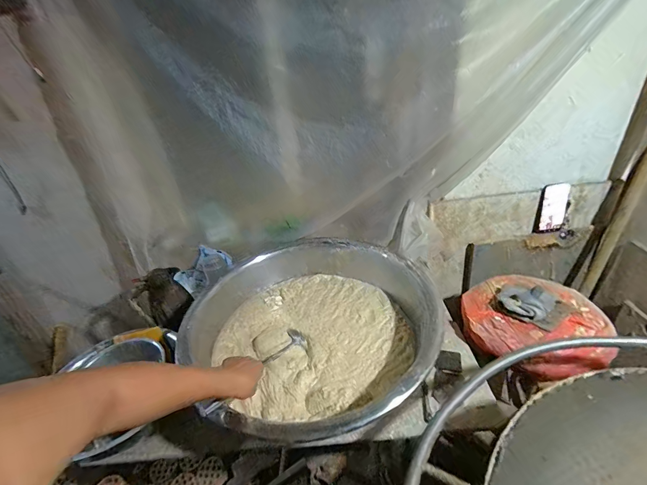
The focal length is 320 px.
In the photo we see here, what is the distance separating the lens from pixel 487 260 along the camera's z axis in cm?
106.7

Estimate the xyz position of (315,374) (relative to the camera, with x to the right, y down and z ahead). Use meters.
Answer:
(-0.019, 0.301, 0.725)

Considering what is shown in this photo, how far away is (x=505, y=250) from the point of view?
1.05 metres

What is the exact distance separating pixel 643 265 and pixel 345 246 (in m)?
0.89

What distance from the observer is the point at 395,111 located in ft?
3.15

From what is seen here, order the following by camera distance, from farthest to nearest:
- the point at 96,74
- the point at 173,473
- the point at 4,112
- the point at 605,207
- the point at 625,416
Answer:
1. the point at 173,473
2. the point at 605,207
3. the point at 4,112
4. the point at 96,74
5. the point at 625,416

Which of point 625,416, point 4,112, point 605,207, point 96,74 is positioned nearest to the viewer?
point 625,416

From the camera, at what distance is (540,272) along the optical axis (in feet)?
3.53

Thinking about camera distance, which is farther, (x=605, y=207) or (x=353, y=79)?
(x=605, y=207)

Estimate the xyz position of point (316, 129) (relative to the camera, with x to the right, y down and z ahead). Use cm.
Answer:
(-2.2, -33.1, 93.1)

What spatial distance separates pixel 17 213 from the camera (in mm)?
1045

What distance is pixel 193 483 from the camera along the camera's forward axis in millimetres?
1130

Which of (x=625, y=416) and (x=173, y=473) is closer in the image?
(x=625, y=416)

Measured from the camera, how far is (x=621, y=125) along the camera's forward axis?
35.39 inches

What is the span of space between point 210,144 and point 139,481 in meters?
1.17

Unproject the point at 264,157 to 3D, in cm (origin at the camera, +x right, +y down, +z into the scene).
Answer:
(-17.7, -25.8, 96.2)

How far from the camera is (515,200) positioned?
39.41 inches

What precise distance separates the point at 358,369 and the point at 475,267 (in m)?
0.59

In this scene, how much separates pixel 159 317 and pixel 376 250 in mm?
672

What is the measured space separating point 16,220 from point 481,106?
1.47 meters

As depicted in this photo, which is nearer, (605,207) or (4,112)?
(4,112)

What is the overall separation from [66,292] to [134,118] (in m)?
0.76

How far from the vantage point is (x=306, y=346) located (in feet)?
2.61
